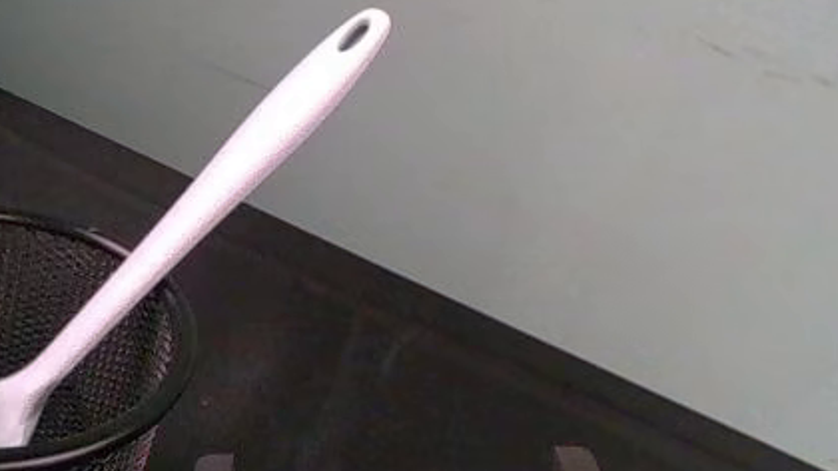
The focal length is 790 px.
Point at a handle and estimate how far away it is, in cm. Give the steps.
Pixel: (308, 94)
Edge pixels: (19, 390), (386, 15)
Size in the image = sqrt((386 - 19)^2 + (390 - 15)^2) = 525 px
True size ≈ 13.5 cm
Depth = focal length * true size / size in the image = 790 * 13.5 / 525 = 20.3 cm
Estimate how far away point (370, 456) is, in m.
0.321
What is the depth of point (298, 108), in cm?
19.8
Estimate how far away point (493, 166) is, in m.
0.711
